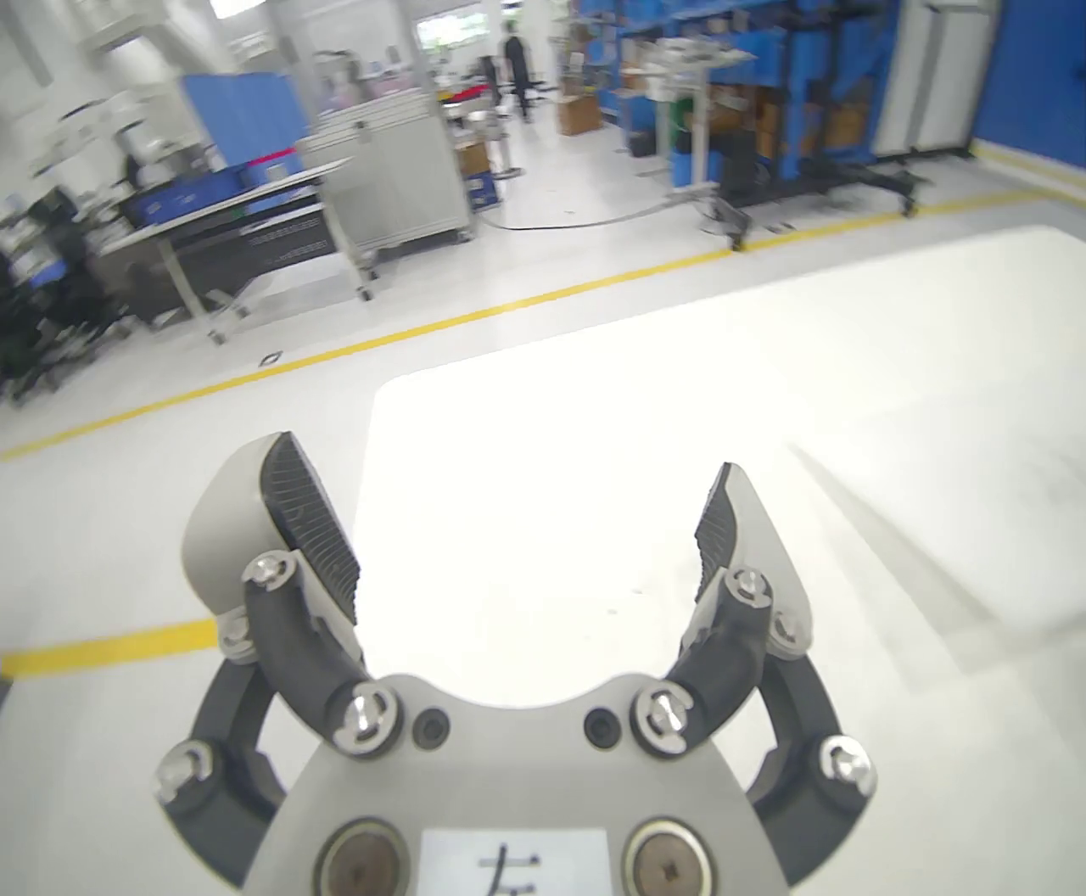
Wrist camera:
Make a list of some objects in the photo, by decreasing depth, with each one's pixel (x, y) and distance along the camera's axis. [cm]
1. cardboard box: [571, 85], 524.3 cm
2. cardboard box: [577, 115], 493.1 cm
3. cardboard box: [629, 81], 393.1 cm
4. cardboard box: [473, 159], 321.4 cm
5. blue plastic bin: [681, 164], 280.7 cm
6. cardboard box: [721, 120], 255.5 cm
7. blue plastic bin: [766, 45], 220.3 cm
8. black wheeled stand: [819, 174], 217.8 cm
9. blue plastic bin: [166, 203], 209.3 cm
10. blue storage rack: [795, 61], 194.7 cm
11. white workbench: [909, 428], 32.6 cm

